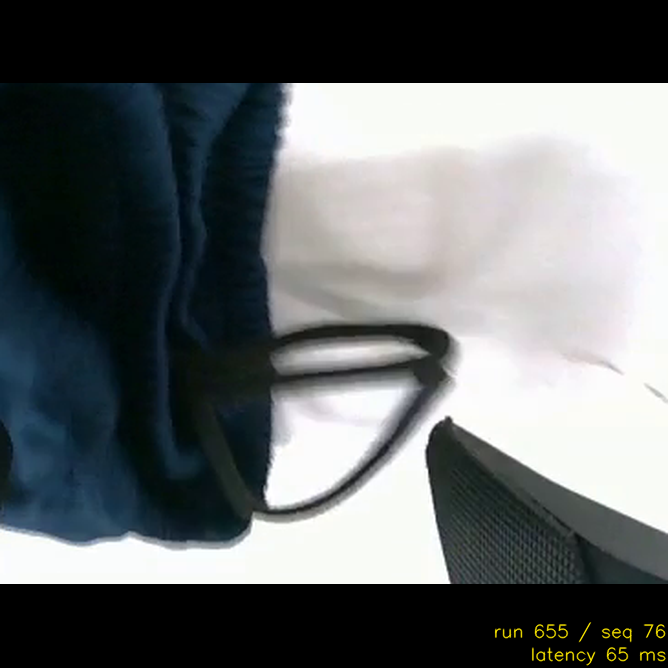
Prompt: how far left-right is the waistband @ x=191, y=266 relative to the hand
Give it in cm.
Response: left: 0.7 centimeters

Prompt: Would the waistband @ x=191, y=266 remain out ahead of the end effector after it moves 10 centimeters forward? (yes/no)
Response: no

